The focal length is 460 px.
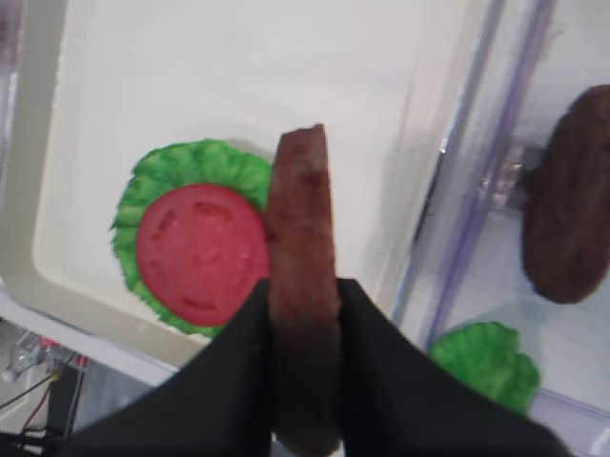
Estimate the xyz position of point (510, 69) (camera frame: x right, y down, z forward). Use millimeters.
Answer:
(103, -73, 239)

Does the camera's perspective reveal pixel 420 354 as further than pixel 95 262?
No

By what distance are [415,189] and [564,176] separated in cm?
8.2

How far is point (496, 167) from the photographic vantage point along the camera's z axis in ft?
0.811

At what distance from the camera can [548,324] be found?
0.253 m

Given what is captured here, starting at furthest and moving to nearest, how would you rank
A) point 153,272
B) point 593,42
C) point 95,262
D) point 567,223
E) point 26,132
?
point 95,262, point 26,132, point 153,272, point 593,42, point 567,223

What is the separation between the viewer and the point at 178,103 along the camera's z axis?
28.1cm

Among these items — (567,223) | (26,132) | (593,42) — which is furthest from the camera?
(26,132)

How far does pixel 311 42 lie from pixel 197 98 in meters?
0.075

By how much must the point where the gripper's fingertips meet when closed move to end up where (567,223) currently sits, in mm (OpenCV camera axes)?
(93, -22, 45)

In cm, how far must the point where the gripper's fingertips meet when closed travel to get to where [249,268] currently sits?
13.4

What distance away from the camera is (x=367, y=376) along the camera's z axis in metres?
0.074

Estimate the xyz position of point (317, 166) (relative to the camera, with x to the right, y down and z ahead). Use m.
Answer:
(0.002, -0.010, 0.101)

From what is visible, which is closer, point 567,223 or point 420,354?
point 420,354

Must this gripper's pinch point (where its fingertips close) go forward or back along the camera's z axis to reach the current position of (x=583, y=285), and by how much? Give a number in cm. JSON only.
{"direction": "forward", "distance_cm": 4.3}

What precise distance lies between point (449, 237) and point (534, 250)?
0.064 m

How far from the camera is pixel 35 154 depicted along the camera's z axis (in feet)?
1.001

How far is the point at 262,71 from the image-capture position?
0.869 ft

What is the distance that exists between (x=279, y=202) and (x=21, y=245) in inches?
11.49

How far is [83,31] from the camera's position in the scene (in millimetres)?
289

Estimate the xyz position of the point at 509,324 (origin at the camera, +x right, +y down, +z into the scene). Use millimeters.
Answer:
(111, 61, 258)

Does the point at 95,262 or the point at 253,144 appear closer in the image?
the point at 253,144

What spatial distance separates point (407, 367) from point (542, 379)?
0.733 ft

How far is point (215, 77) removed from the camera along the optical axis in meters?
0.272

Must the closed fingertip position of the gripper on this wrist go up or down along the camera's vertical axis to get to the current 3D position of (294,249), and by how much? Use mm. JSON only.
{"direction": "up", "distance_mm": 18}

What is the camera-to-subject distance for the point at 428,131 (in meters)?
0.250

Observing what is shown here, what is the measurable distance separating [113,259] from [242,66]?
15.4cm
